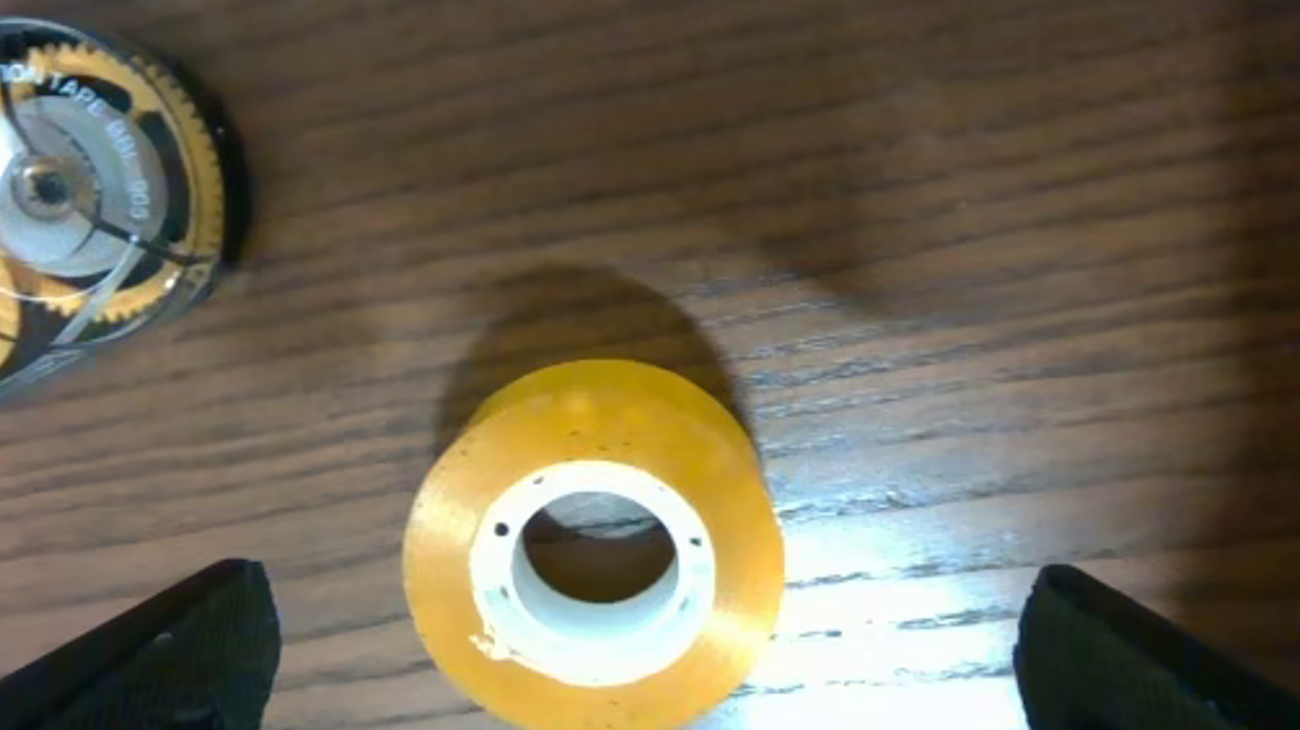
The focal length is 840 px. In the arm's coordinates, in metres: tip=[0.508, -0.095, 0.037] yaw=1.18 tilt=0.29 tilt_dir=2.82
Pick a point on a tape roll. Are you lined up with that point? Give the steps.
Tape roll: at (591, 671)
Where the gripper would land: (637, 519)
Gap right in the picture ≈ -0.006 m
Gap up in the picture ≈ -0.024 m
Picture right, in the arm's axes = (cos(yaw), sin(yaw)) = (cos(1.18), sin(1.18)) = (0.381, 0.925)
Picture up, in the arm's axes = (-sin(yaw), cos(yaw)) = (-0.925, 0.381)
Move = gap right × picture right + gap up × picture up = -0.006 × (0.381, 0.925) + (-0.024) × (-0.925, 0.381) = (0.020, -0.015) m
New position = tip + move = (0.508, -0.095) + (0.020, -0.015) = (0.528, -0.110) m
Length of the move = √(0.020² + (-0.015)²) = 0.025 m
Lined up (within 0.02 m)? 0.025 ≥ 0.02, so no
